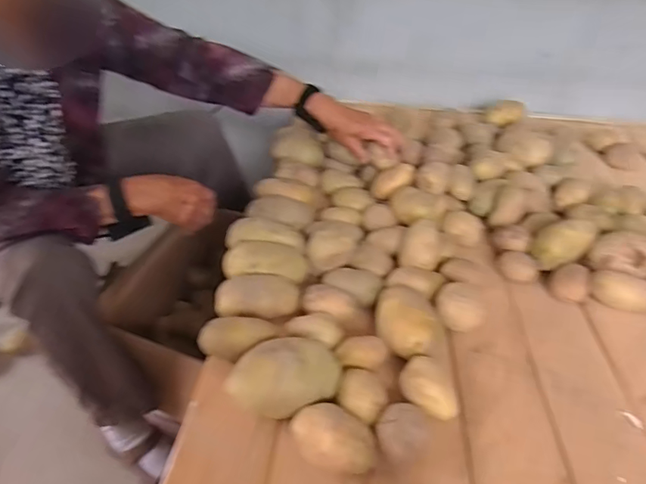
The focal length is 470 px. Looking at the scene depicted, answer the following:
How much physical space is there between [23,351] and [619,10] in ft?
4.888

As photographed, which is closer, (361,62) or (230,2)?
(230,2)

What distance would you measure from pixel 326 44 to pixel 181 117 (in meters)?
0.381

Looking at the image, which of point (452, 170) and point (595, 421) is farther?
point (452, 170)

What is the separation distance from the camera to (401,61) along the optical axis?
1.151 m

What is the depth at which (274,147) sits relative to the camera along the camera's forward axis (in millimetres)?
919

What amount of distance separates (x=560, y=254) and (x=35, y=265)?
761mm

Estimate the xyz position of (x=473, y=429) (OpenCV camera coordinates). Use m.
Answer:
(0.164, 0.205, 0.518)

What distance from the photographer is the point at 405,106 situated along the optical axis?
1.183 metres

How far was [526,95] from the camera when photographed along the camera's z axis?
45.17 inches

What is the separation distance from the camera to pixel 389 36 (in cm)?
112.2

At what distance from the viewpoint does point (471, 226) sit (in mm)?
765

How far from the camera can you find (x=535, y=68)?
1.117 metres

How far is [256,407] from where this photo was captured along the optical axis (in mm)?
477

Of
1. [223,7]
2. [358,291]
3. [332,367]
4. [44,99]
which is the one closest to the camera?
[332,367]

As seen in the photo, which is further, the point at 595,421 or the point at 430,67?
the point at 430,67

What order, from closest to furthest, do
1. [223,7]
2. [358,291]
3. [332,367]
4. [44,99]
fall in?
[332,367], [358,291], [44,99], [223,7]

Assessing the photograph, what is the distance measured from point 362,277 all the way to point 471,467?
0.269 meters

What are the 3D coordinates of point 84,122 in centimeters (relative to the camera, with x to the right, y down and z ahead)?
(-42.9, -21.6, 85.3)

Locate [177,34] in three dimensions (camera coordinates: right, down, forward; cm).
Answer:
(-24.5, -34.9, 79.8)

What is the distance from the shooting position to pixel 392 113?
1.132 metres

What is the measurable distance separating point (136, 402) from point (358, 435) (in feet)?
1.685

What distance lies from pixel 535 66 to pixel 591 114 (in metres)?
0.173
